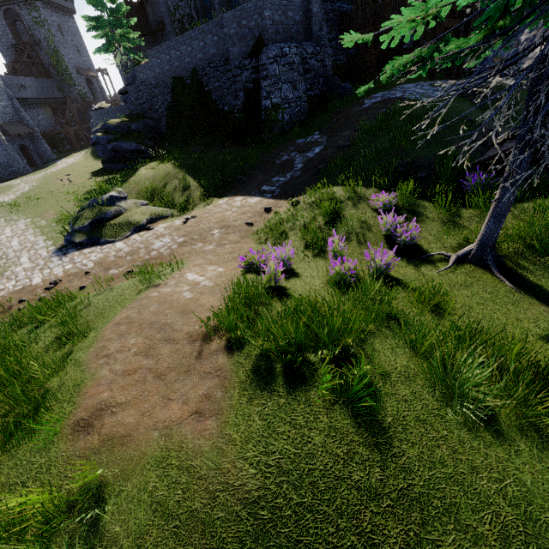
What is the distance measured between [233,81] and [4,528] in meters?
20.3

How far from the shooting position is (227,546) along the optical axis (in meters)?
2.43

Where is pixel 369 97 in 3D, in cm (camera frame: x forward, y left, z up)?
(1404, -485, 906)

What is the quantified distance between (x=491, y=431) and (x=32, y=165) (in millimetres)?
50030

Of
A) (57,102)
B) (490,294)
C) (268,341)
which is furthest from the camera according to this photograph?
(57,102)

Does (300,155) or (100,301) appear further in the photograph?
(300,155)

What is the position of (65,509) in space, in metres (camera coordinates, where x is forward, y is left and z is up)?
(2.74, 2.09, -2.35)

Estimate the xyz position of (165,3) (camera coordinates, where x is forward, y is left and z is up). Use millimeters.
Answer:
(27781, 11069, 27477)

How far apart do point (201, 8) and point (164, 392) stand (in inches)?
1136

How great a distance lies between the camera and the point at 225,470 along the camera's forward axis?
9.25ft

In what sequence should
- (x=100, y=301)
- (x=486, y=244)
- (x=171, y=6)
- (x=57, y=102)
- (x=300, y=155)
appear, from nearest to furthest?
(x=486, y=244), (x=100, y=301), (x=300, y=155), (x=171, y=6), (x=57, y=102)

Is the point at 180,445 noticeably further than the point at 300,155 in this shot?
No

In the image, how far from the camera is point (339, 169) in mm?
9820

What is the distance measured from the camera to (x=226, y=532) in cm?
249

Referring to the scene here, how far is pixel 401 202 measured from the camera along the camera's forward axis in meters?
7.42

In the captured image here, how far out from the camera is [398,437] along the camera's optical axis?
2783 millimetres

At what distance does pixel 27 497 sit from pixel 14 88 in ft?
182

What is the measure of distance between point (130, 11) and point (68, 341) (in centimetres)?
4079

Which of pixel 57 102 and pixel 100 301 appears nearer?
pixel 100 301

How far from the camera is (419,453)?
2.67 meters

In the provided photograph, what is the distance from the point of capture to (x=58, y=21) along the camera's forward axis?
153 feet

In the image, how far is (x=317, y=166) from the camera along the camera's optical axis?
10.9m

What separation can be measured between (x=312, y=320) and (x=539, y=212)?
5.49m
